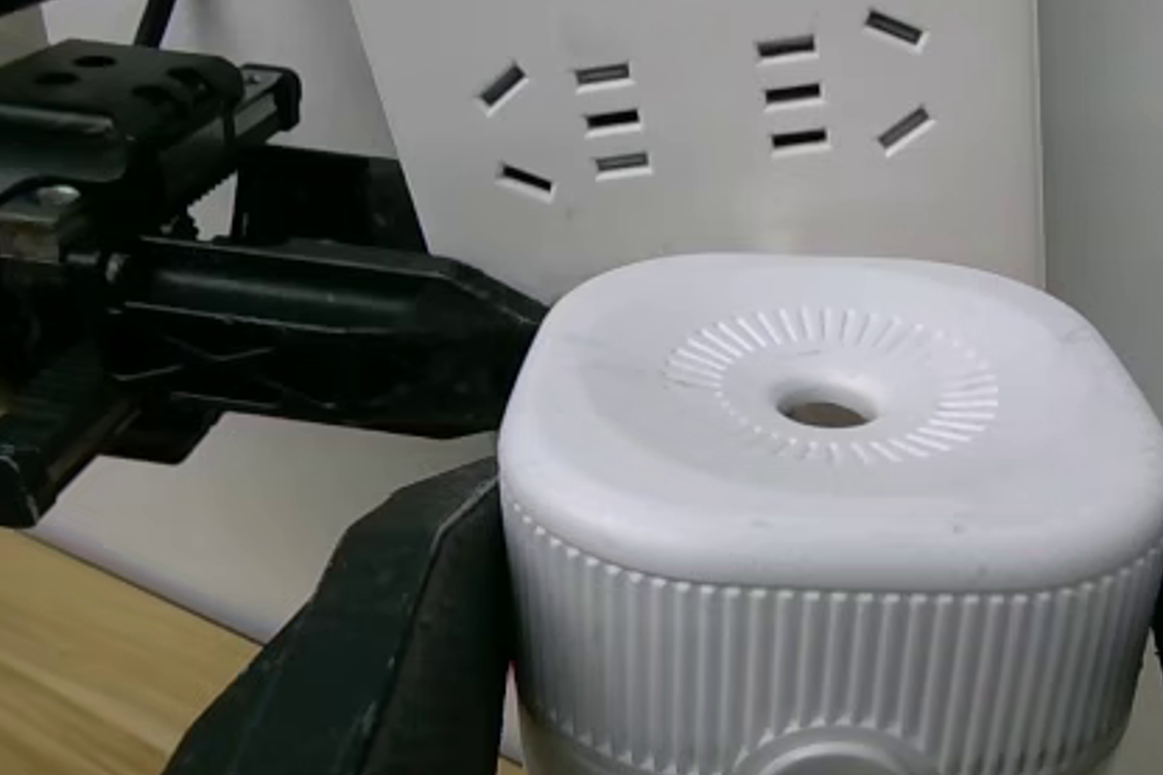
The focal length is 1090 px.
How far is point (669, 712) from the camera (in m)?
0.080
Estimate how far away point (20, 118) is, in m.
0.146
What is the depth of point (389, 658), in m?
0.067
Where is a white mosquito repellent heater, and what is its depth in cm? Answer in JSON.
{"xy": [831, 541], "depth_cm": 7.6}
